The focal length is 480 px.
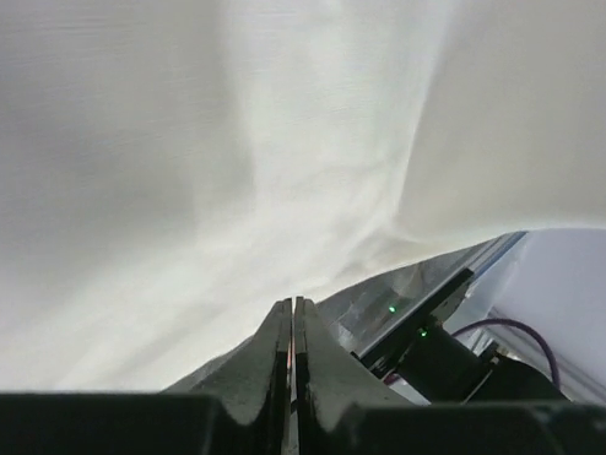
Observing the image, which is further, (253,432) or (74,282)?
(74,282)

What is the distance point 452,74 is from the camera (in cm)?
21.9

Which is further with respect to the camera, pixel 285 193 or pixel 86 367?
pixel 285 193

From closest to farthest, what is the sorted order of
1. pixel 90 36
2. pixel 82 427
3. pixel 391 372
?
1. pixel 82 427
2. pixel 90 36
3. pixel 391 372

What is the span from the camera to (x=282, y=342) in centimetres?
11.0

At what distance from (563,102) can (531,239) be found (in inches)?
20.50

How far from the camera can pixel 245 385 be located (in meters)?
0.082

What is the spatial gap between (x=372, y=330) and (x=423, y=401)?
14.6 centimetres

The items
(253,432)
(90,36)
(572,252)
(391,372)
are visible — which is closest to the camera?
(253,432)

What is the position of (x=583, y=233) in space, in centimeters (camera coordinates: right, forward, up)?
(36.3, 62.2, -0.8)

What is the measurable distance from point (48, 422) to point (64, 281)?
0.119 meters

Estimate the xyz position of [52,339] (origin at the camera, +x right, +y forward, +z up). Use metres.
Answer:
(-0.079, 0.148, -0.035)

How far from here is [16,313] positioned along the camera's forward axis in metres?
0.133

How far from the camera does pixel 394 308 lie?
1.304ft

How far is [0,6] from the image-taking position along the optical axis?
0.306 feet

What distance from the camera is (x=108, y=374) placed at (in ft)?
0.586

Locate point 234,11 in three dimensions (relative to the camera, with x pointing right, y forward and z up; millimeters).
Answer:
(-19, 132, 58)

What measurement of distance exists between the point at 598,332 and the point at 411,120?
23.20 inches

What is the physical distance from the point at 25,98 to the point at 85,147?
0.77 inches

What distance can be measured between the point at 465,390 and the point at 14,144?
405 millimetres

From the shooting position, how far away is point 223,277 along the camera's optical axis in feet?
0.648

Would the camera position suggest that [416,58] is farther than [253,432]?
Yes

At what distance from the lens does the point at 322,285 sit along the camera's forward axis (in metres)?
0.257
